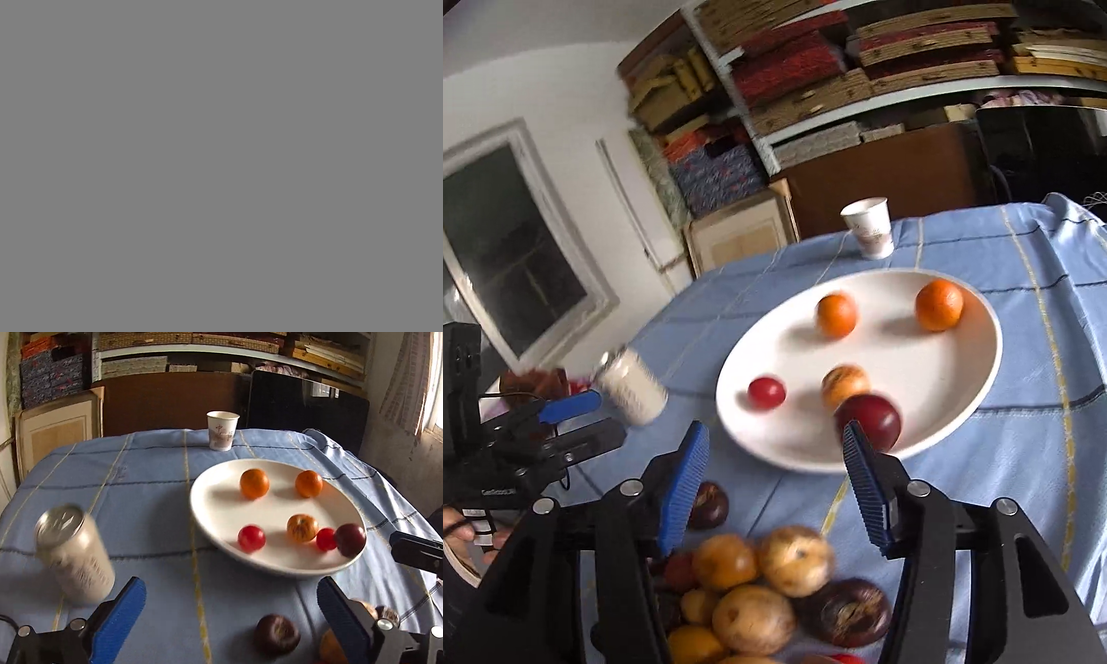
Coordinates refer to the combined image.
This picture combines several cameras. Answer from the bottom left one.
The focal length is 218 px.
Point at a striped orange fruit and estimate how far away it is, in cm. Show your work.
Location: (302, 527)
Edges: (302, 514), (302, 543)
Apparent span = 543 - 514 = 29 px
Physical span ≈ 3.7 cm
Distance = focal length · physical span / apparent span = 218 · 3.7 / 29 = 27.8 cm
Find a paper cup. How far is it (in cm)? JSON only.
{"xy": [222, 430], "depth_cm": 45.8}
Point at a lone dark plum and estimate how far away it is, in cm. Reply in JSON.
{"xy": [277, 634], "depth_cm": 16.8}
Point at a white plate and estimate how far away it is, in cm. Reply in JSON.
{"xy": [209, 512], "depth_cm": 29.0}
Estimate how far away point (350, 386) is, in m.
1.238
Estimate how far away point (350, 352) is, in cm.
106.5
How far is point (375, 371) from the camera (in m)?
1.109
